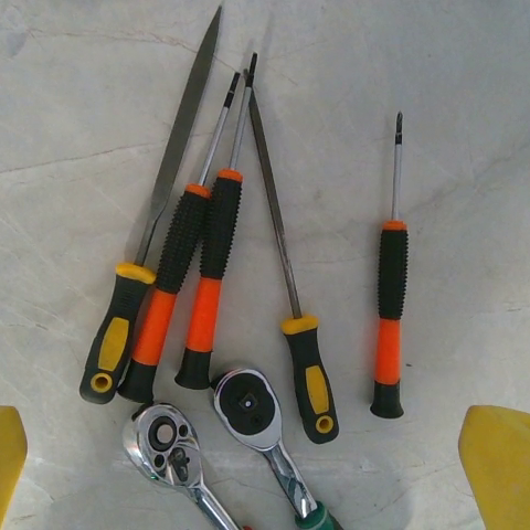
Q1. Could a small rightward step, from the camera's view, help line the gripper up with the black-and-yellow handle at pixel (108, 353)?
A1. No.

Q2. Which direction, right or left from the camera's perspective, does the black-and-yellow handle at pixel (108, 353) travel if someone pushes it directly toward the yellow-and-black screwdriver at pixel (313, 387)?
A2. Right.

